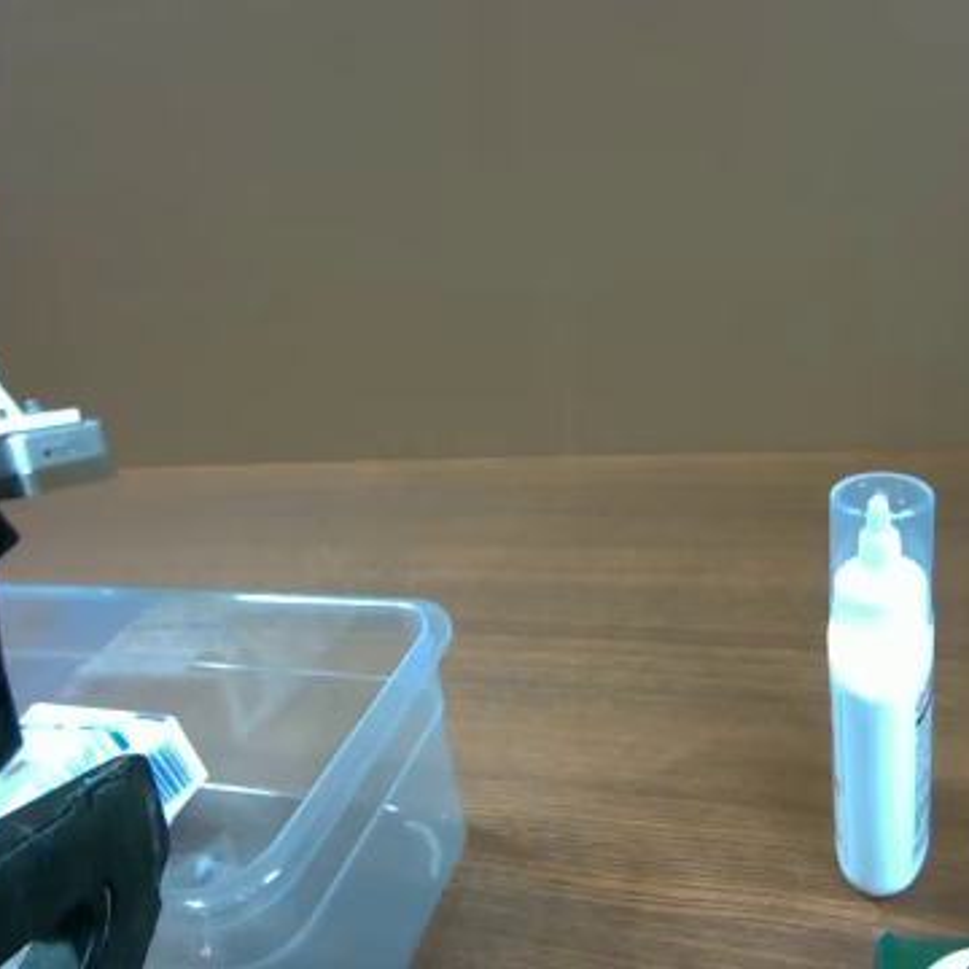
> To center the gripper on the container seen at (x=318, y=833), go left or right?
left
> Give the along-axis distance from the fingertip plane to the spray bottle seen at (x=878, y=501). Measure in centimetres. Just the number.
15.3
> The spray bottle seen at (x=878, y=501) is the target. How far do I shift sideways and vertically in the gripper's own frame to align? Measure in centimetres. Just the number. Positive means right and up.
(7.7, -3.8)
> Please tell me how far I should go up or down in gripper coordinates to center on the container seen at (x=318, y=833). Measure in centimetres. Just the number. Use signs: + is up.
-10.3
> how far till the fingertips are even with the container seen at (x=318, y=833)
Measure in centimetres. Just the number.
9.2
